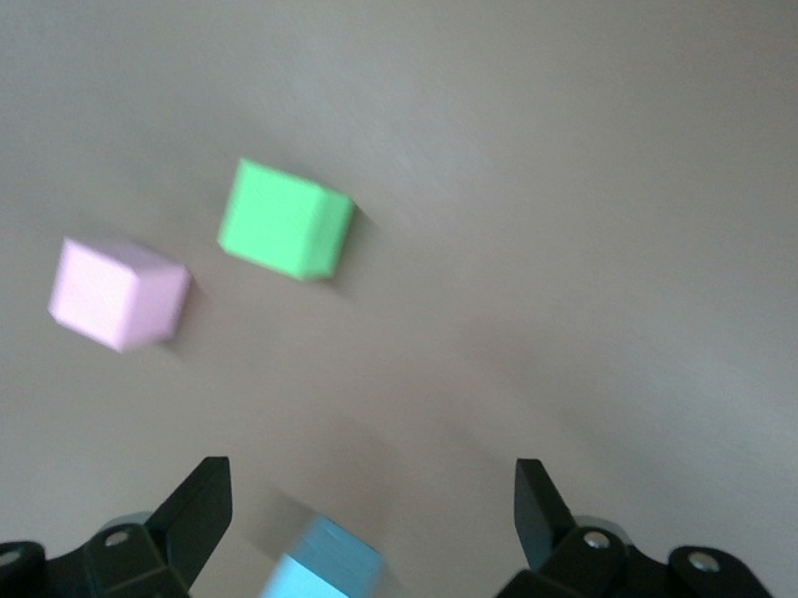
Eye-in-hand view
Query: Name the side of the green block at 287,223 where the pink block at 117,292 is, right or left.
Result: Left.
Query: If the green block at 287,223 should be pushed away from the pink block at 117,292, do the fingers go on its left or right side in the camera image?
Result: Left.
